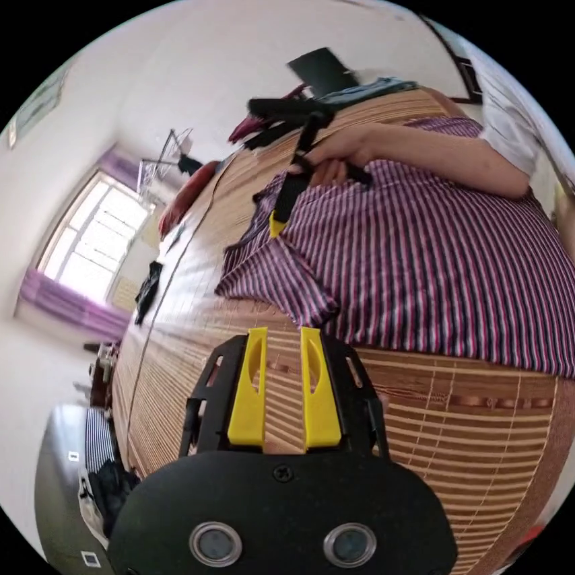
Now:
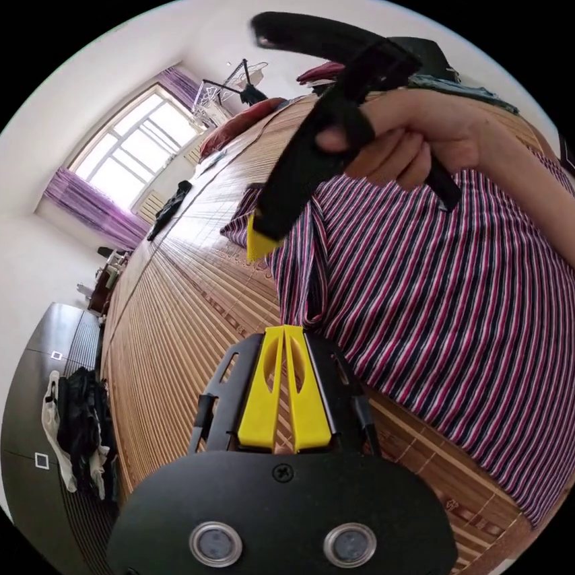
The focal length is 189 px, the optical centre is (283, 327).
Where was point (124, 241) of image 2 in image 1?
[107, 333]
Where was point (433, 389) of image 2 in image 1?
[427, 330]
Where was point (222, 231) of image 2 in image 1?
[216, 292]
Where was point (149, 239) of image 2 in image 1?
[137, 323]
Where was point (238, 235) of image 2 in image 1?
[234, 290]
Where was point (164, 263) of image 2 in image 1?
[165, 339]
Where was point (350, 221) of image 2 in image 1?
[319, 249]
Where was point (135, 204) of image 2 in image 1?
[108, 294]
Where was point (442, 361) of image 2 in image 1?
[423, 310]
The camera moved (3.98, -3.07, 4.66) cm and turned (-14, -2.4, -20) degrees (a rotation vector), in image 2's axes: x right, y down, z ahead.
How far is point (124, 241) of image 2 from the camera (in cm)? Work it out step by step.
In image 1: (107, 333)
Lens distortion: too large to triangulate
Depth ≈ 305.8 cm
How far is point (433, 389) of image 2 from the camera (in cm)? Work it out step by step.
In image 1: (427, 330)
Lens distortion: too large to triangulate
Depth ≈ 11.3 cm
